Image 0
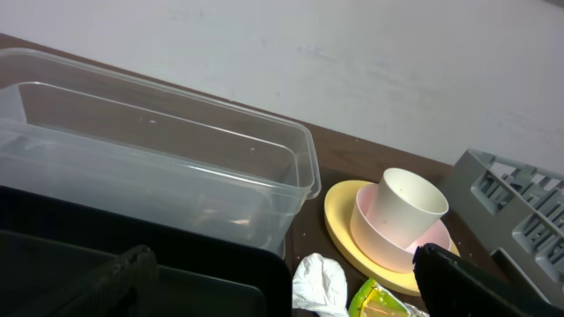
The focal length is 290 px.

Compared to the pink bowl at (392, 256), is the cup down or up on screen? up
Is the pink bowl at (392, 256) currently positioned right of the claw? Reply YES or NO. YES
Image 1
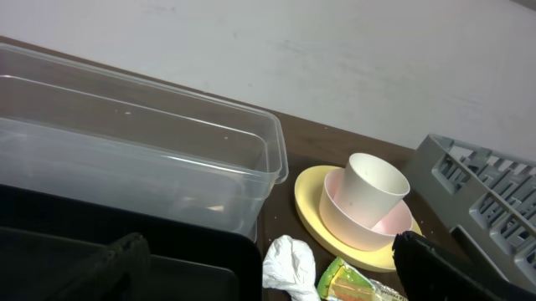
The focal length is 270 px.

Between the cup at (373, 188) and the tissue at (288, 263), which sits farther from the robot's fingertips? the cup
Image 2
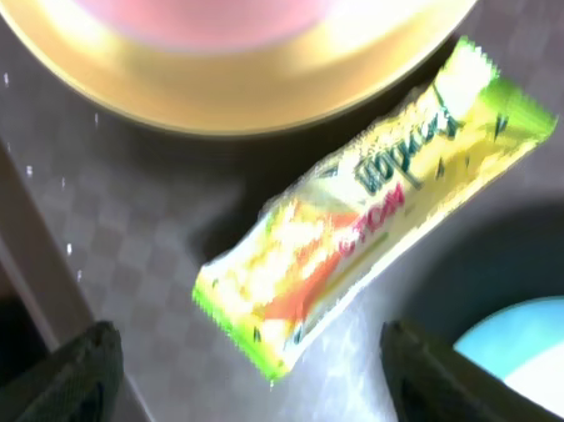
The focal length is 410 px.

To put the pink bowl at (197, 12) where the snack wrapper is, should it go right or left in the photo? right
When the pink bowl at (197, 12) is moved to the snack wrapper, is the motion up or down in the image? down
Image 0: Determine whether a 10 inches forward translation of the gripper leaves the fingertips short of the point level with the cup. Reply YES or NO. NO
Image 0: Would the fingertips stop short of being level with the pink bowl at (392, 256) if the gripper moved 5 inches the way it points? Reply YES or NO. YES
